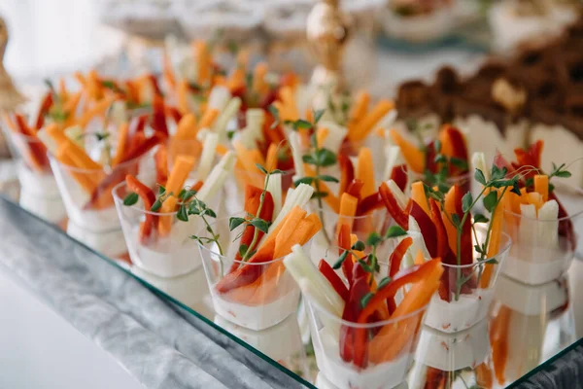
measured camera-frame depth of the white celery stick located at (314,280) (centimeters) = 57.4
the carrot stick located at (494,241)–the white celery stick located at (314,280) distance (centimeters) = 13.2
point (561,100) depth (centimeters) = 97.1
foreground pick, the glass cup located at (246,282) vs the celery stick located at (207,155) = glass cup
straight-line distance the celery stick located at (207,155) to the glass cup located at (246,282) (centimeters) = 13.8
